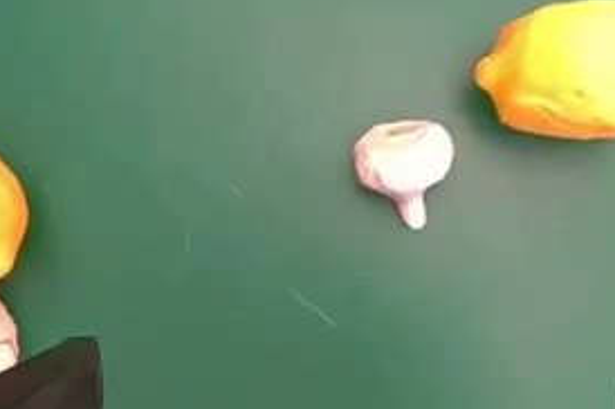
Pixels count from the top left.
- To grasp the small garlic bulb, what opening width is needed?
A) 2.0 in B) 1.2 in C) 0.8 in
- B) 1.2 in
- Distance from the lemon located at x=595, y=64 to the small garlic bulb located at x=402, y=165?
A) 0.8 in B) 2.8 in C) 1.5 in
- B) 2.8 in
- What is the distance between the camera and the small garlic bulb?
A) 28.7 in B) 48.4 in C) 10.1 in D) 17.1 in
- C) 10.1 in
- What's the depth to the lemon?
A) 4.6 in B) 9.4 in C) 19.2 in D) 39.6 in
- B) 9.4 in
